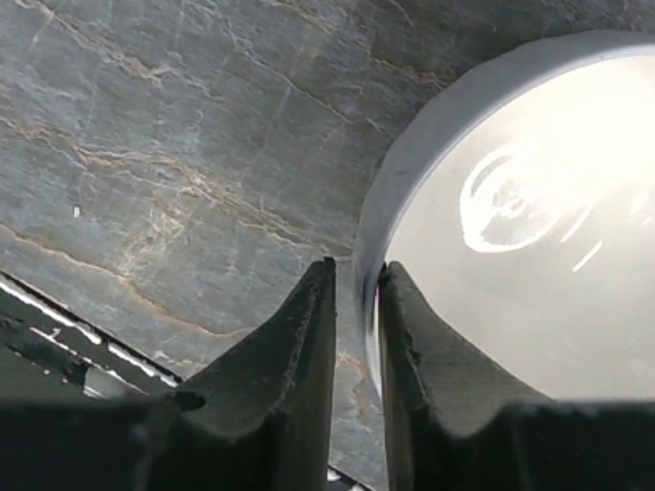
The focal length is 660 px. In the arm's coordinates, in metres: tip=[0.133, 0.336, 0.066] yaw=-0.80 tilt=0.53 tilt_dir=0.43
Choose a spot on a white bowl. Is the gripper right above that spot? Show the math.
White bowl: pixel (606, 203)
Going straight down, the gripper lands at: (321, 195)
Offset right in the picture ≈ 0.082 m
Offset up in the picture ≈ 0.000 m
Picture right, in the arm's axes = (cos(yaw), sin(yaw)) = (cos(-0.80), sin(-0.80)) = (0.697, -0.717)
Picture up, in the arm's axes = (-sin(yaw), cos(yaw)) = (0.717, 0.697)
Move = offset right × picture right + offset up × picture up = 0.082 × (0.697, -0.717) + 0.000 × (0.717, 0.697) = (0.057, -0.059) m
Goal = tip + move = (0.133, 0.336) + (0.057, -0.059) = (0.190, 0.277) m
Length of the move = √(0.057² + (-0.059)²) = 0.082 m
Lined up (within 0.02 m)? 0.082 ≥ 0.02, so no
